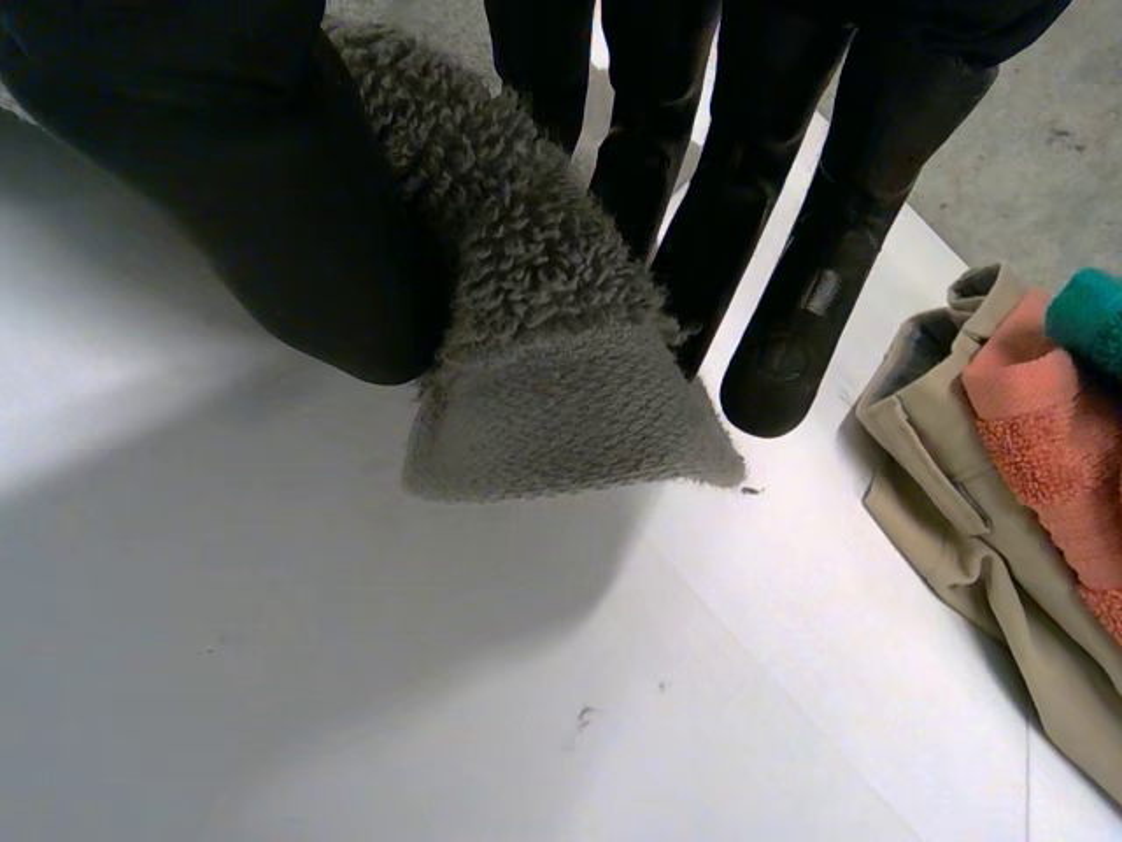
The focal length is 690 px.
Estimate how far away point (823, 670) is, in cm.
19.8
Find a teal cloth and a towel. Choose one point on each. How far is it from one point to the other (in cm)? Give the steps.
Teal cloth: at (1084, 314), depth ≈ 21.9 cm
Towel: at (1049, 430), depth ≈ 21.1 cm
Gap in the image plane ≈ 4.1 cm
Depth gap = 21.9 − 21.1 = 0.8 cm
Distance = √(gap in the image plane² + depth gap²) = √(4.1² + 0.8²) = 4.2 cm
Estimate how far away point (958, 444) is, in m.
0.235
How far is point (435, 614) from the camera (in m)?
0.142
